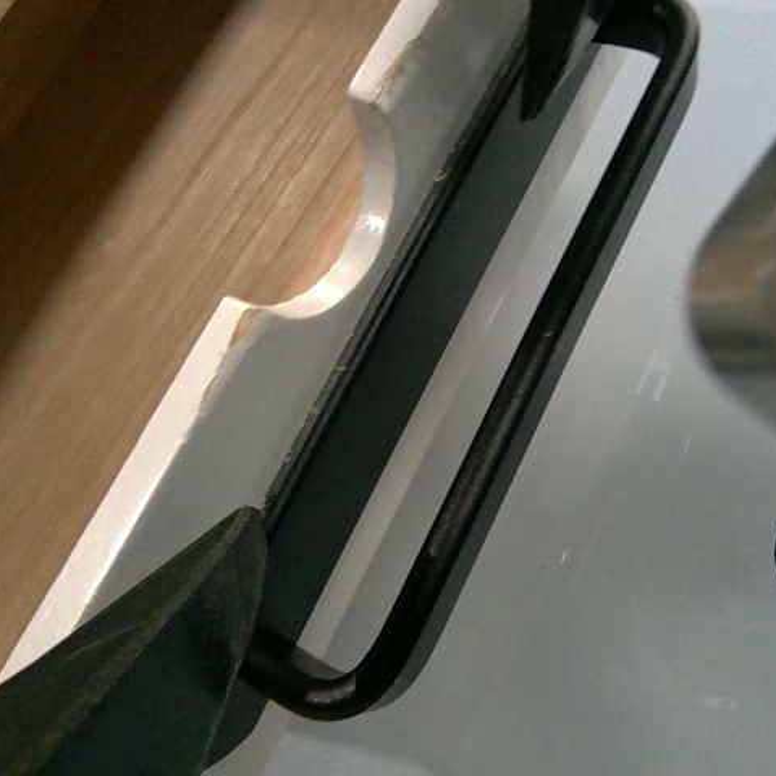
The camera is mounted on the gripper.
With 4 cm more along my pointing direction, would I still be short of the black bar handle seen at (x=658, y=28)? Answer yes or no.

yes

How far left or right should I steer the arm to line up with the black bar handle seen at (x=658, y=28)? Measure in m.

0.035 m to the right

